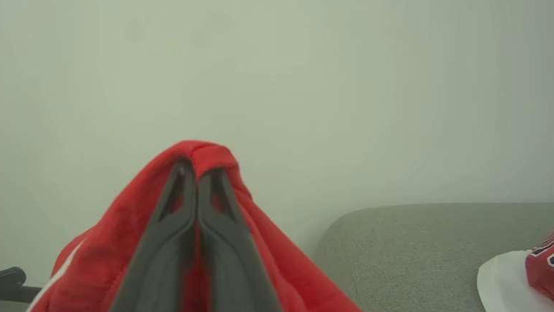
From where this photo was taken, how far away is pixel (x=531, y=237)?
about 473 millimetres
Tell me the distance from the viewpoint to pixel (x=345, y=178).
about 628 millimetres
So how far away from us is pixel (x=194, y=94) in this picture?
about 581 millimetres
